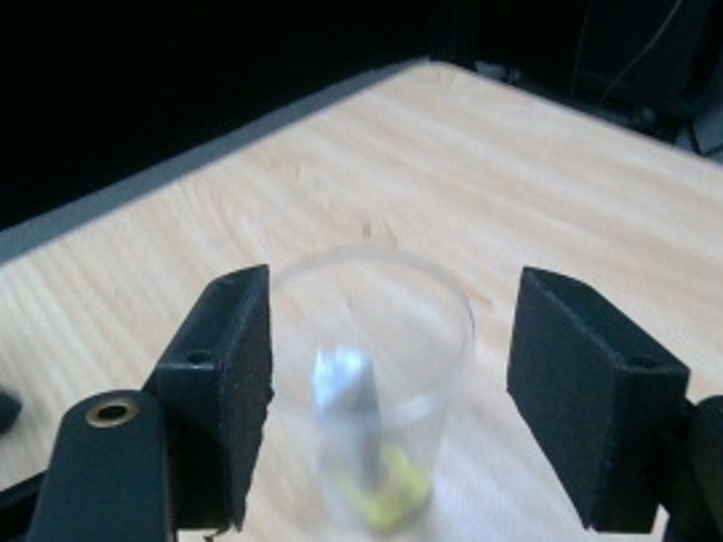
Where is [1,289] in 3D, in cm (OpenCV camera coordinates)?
(-21.8, 1.1, 33.8)

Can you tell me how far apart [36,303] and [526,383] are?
0.32 m

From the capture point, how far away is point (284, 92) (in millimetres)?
1500

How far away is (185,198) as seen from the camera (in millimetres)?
396

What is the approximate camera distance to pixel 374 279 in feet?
0.66

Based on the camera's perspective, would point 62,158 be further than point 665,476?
Yes

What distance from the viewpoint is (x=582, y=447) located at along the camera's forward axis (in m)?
0.08

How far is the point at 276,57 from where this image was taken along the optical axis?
56.49 inches

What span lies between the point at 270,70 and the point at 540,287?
1463mm

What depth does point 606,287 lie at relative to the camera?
0.31m

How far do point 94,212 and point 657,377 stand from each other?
4.327 feet

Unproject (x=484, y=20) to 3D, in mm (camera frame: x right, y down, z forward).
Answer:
(323, -664, 1568)

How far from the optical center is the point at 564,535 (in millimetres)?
217

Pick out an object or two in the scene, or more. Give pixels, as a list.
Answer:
- small clear plastic cup (374, 369)

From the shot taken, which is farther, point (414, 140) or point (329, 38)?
point (329, 38)

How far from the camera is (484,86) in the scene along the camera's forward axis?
0.49 m

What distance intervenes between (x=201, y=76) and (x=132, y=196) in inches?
12.50

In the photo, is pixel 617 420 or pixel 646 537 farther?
pixel 646 537
